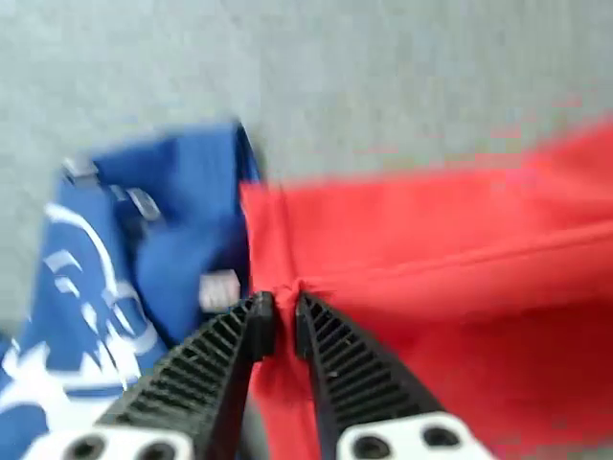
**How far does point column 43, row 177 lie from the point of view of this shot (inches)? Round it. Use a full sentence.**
The camera sees point column 43, row 177 at a depth of 11in.

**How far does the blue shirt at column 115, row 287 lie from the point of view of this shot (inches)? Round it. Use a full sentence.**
The camera sees the blue shirt at column 115, row 287 at a depth of 7in.

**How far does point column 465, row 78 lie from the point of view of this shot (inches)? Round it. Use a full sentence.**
The camera sees point column 465, row 78 at a depth of 9in.

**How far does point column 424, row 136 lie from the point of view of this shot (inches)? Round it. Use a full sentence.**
The camera sees point column 424, row 136 at a depth of 9in.

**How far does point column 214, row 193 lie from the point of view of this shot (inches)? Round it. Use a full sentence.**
The camera sees point column 214, row 193 at a depth of 9in.

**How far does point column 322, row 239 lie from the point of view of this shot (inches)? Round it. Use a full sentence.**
The camera sees point column 322, row 239 at a depth of 8in.

